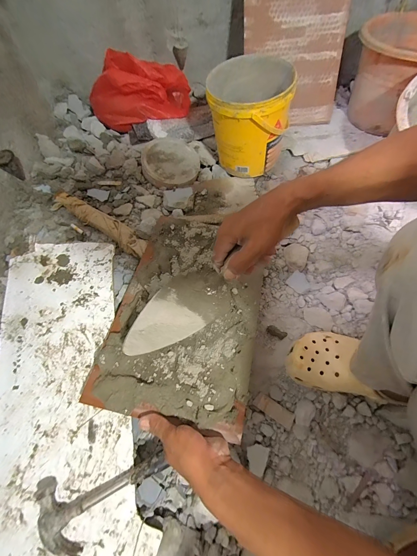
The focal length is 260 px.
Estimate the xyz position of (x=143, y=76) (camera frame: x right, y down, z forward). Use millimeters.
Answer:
(-168, -526, 667)

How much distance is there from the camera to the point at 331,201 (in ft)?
1.045

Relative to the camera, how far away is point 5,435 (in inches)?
15.54

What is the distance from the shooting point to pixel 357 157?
0.291 m

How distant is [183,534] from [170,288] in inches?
14.88

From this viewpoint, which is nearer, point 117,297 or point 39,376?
point 39,376

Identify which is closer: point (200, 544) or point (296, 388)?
point (200, 544)

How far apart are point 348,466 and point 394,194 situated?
0.463 metres

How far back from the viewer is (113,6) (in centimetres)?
66.6

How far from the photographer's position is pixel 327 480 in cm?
45.0

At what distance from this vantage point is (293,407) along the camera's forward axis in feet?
1.631

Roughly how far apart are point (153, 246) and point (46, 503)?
434 millimetres

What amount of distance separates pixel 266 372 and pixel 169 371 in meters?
0.213

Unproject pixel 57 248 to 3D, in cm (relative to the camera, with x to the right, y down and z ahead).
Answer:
(-30.6, -5.9, 52.0)

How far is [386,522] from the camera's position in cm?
41.7

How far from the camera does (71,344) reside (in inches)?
17.82

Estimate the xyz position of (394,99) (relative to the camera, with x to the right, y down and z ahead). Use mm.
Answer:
(479, -460, 659)

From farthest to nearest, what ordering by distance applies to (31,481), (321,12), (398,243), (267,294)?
1. (321,12)
2. (267,294)
3. (31,481)
4. (398,243)

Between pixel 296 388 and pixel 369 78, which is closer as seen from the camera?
pixel 296 388

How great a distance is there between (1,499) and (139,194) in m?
0.614

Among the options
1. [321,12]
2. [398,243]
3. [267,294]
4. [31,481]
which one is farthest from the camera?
[321,12]

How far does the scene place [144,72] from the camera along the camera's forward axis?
25.93 inches

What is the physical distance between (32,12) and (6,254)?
631 mm
